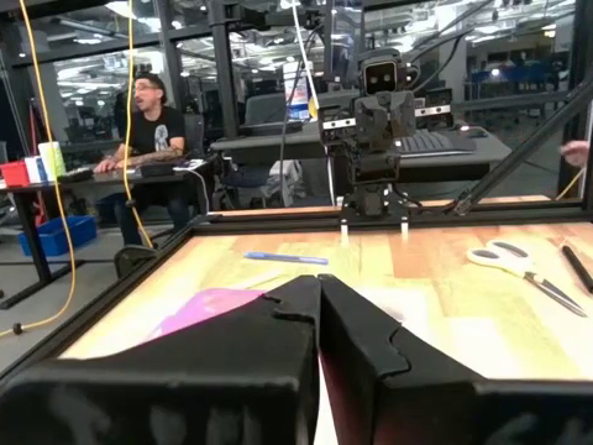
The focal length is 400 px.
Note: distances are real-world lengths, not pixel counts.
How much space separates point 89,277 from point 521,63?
3.865 meters

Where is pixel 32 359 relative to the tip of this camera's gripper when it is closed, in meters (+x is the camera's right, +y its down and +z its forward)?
(-0.290, 0.129, 0.301)

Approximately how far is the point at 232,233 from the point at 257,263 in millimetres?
175

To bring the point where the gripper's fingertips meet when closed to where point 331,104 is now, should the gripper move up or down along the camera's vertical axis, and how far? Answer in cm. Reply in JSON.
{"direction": "up", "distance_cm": 19.4}

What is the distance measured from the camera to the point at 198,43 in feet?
11.803

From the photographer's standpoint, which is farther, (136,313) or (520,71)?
(520,71)

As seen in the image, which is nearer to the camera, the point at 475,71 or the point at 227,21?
the point at 227,21

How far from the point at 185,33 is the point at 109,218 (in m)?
1.872

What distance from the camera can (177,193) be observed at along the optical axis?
7.338ft

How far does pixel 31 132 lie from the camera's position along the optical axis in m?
3.486

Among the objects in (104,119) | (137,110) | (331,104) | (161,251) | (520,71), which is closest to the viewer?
(331,104)

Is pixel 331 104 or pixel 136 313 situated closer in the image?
pixel 136 313

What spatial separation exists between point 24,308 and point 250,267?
8.327 ft

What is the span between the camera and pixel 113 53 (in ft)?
12.175

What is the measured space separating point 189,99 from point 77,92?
1.172m

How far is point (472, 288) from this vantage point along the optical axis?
1.686 ft

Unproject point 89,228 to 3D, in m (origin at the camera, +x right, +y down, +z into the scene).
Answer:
(-1.940, 0.053, 3.598)

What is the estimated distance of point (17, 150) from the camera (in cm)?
373.4

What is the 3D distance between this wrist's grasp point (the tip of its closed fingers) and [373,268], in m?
0.499

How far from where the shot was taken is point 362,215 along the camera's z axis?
0.762 metres

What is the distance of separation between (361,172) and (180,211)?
1.736 metres

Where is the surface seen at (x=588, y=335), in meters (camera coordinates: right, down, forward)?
(0.284, 0.110, 0.407)

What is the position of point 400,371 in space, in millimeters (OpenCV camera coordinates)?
(15, 22, 61)

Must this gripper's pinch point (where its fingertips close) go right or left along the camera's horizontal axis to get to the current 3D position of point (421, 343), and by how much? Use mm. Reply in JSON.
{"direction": "right", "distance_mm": 20}

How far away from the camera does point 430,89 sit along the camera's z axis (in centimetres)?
56.9

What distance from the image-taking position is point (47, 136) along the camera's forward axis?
3457mm

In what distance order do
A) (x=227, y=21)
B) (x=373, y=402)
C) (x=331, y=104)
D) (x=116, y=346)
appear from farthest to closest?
(x=227, y=21), (x=331, y=104), (x=116, y=346), (x=373, y=402)
